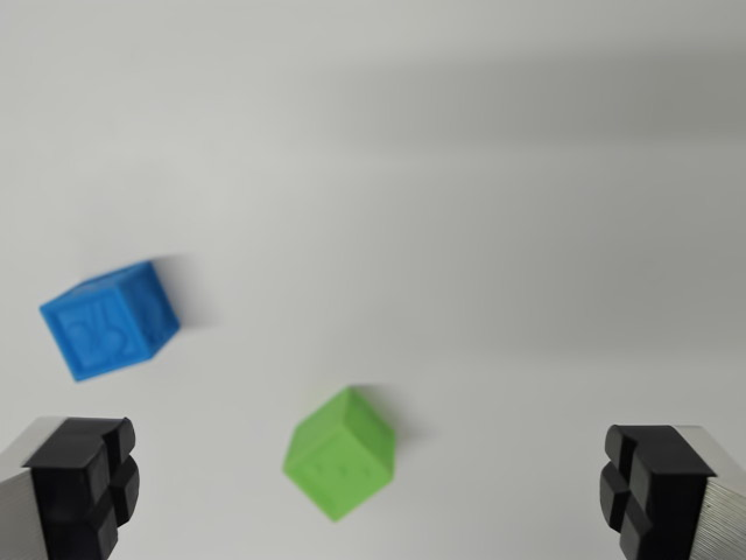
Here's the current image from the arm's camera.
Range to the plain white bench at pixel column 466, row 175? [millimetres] Depth: 385 mm.
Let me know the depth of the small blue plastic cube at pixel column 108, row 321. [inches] It's about 14.5 in away.
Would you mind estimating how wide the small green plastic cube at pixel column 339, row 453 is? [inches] Approximately 3.0 in.
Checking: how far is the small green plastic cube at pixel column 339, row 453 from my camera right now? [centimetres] Estimated at 38.6 cm.
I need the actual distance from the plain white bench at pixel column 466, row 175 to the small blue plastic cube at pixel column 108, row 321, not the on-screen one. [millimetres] roughly 244 mm
